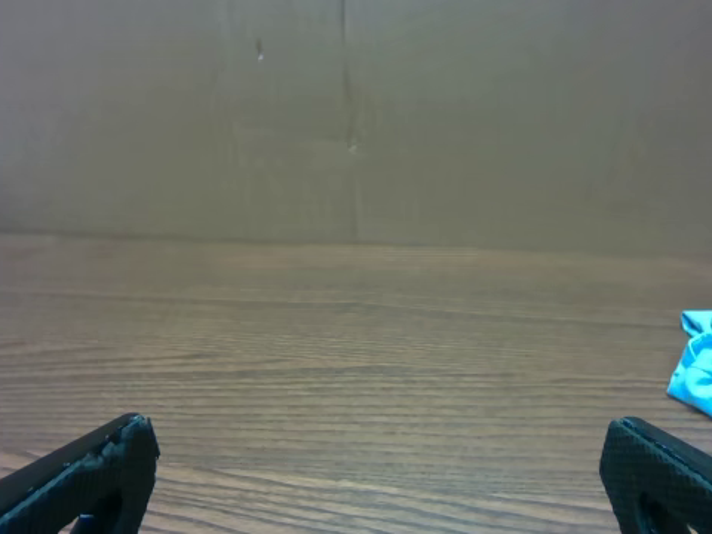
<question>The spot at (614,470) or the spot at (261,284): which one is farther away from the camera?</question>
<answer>the spot at (261,284)</answer>
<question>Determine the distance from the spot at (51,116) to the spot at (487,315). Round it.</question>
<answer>61 centimetres</answer>
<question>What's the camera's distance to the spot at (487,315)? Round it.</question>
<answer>48 centimetres</answer>
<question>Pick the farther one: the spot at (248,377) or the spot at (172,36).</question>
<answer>the spot at (172,36)</answer>
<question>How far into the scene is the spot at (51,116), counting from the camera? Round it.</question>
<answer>65 centimetres</answer>
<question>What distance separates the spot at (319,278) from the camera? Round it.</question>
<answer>57 centimetres</answer>
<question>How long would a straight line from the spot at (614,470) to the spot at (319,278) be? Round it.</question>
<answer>49 centimetres</answer>
